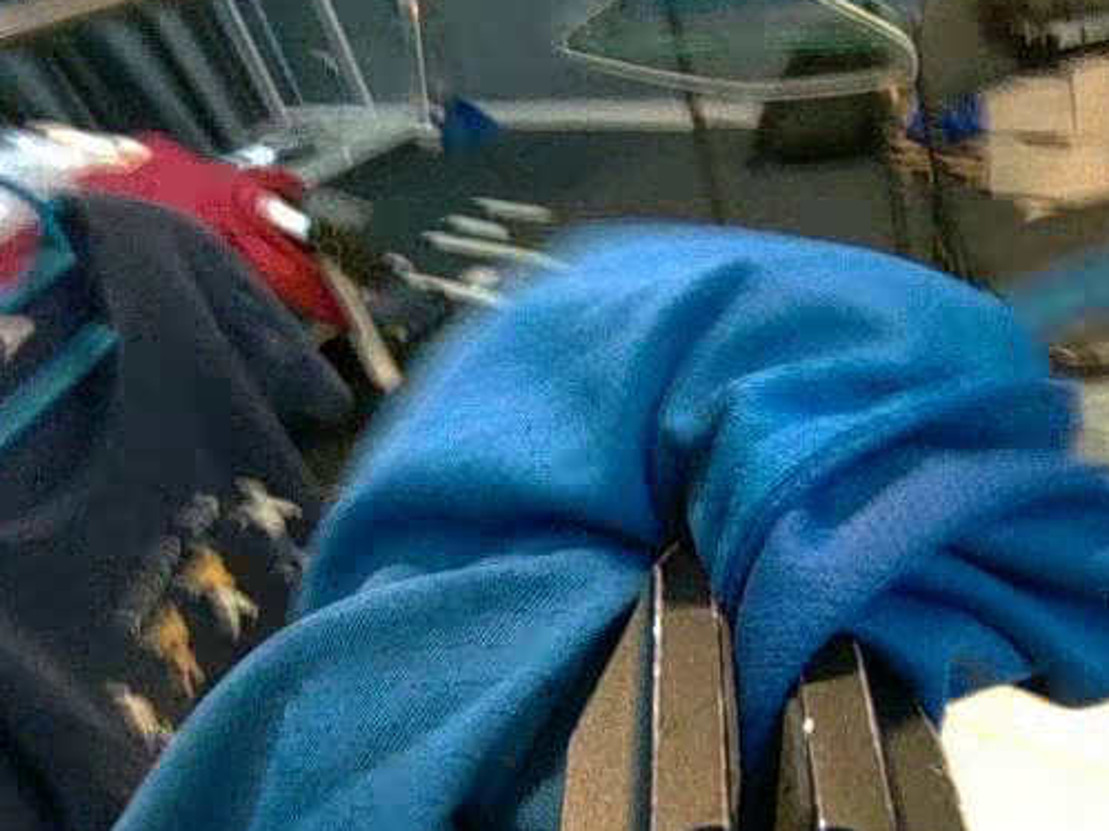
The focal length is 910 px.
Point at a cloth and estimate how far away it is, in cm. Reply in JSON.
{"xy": [843, 416], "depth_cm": 8.9}
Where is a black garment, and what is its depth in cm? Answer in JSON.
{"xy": [127, 547], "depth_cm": 52.6}
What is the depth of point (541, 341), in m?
0.12
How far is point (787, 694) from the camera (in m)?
0.07
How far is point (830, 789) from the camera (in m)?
0.07
